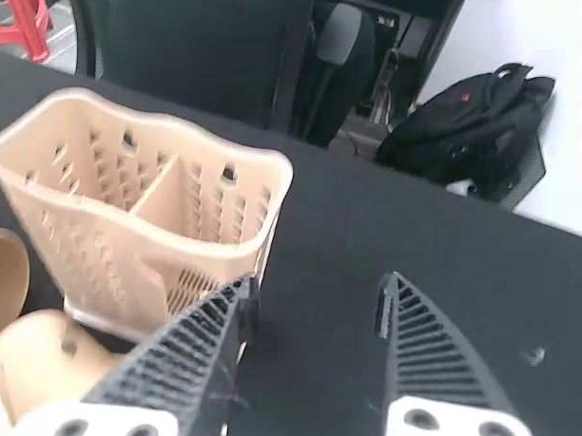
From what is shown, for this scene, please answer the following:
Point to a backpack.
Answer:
(474, 120)

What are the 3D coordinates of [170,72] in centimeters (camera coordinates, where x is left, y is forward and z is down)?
(18.7, 66.8, -22.6)

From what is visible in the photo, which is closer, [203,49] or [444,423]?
[444,423]

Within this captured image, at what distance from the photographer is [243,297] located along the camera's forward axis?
11.8 centimetres

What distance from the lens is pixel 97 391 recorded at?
82mm

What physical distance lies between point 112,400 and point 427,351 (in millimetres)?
63

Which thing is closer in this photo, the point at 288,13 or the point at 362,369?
the point at 362,369

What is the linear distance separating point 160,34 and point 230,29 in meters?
0.110

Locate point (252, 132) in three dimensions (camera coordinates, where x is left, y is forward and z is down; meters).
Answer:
(0.044, 0.490, -0.098)

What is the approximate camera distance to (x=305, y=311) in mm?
349

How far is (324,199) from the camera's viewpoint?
433 mm

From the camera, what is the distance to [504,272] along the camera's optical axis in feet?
1.359

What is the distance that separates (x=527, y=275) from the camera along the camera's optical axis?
16.37 inches

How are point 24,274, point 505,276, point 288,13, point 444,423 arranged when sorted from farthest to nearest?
point 288,13 > point 505,276 > point 24,274 > point 444,423

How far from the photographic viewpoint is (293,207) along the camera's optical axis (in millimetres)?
421

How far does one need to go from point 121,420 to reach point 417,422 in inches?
1.99

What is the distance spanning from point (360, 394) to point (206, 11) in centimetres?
52.3

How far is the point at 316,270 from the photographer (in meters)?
0.379
